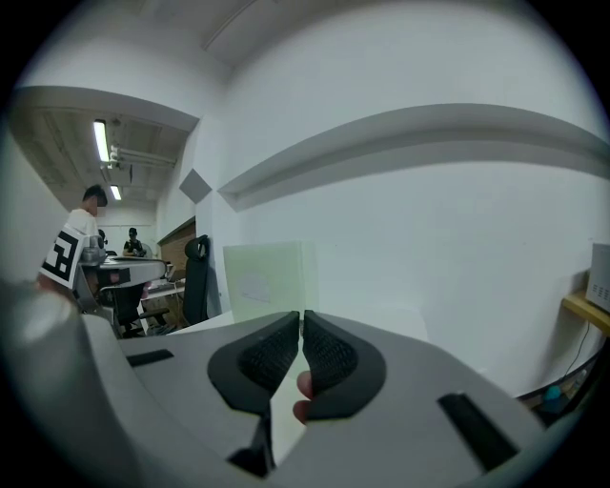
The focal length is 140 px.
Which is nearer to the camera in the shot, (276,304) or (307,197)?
(276,304)

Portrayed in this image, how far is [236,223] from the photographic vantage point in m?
1.029

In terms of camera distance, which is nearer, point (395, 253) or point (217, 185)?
point (395, 253)

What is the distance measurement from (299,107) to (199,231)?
1.118 metres

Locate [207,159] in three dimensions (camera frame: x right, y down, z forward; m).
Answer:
(-0.713, -0.594, 0.841)

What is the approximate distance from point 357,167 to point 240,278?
61.5 cm

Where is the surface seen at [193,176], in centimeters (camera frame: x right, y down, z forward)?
(-81.2, -46.6, 82.9)

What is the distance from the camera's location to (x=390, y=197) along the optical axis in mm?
511

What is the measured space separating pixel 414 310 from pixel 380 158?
639mm

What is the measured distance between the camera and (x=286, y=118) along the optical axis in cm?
54.8

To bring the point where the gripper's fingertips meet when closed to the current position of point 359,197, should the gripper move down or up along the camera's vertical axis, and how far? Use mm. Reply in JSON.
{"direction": "up", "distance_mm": 239}

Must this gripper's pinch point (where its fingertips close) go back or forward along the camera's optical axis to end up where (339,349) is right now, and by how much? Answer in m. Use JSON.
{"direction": "back", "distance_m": 0.039}

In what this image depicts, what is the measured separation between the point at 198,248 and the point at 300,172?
773 mm

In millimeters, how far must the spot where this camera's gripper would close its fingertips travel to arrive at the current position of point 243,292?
225

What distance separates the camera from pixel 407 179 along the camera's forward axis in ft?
1.546

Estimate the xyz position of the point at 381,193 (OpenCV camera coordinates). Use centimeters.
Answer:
(30.8, -19.7, 52.8)

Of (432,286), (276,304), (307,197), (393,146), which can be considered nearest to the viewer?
(276,304)

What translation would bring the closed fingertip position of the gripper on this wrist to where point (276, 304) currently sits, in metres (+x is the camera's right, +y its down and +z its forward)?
(-0.048, 0.066, 0.149)

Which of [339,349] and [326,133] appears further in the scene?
[326,133]

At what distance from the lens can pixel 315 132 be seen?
48.4cm

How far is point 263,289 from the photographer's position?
0.266 metres

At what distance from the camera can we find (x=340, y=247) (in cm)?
62.8

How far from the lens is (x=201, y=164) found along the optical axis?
81.2 centimetres

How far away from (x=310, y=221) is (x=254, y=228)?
418mm

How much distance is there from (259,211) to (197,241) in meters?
0.448

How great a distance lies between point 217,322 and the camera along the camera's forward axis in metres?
0.502

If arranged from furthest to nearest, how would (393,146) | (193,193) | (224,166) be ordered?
(193,193) > (224,166) > (393,146)
